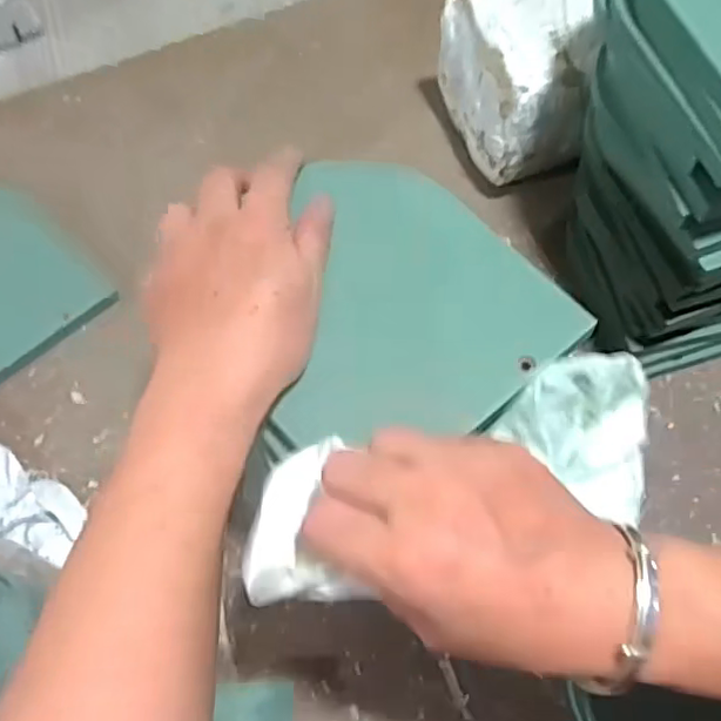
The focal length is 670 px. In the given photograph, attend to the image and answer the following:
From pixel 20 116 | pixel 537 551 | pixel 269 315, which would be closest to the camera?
pixel 537 551

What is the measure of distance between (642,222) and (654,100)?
0.239 ft

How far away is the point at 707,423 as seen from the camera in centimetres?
47.3

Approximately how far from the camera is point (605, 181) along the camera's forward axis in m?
0.465

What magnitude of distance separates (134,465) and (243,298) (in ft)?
0.271

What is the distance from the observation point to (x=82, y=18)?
73.0cm

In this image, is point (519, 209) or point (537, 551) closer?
point (537, 551)

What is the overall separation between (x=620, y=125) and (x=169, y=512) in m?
0.351

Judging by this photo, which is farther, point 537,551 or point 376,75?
point 376,75

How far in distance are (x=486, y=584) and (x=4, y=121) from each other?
627 mm

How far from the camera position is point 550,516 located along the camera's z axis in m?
0.227

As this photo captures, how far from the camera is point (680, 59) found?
35.9cm

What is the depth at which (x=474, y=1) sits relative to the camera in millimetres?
533

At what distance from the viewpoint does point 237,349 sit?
0.285 meters

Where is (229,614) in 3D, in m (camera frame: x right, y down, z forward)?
(-0.085, 0.171, 0.435)

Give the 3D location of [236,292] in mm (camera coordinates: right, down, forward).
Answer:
(-50, -25, 297)

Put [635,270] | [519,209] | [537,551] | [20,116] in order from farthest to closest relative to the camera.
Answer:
[20,116], [519,209], [635,270], [537,551]

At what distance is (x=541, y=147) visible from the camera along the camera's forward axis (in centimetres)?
54.7

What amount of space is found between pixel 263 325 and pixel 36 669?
0.152 metres

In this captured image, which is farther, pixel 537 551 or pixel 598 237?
pixel 598 237

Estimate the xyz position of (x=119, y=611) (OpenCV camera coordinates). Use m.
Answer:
(-0.081, 0.087, 0.228)

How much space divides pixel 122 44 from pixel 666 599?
2.363ft

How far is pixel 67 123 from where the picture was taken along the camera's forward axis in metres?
0.663
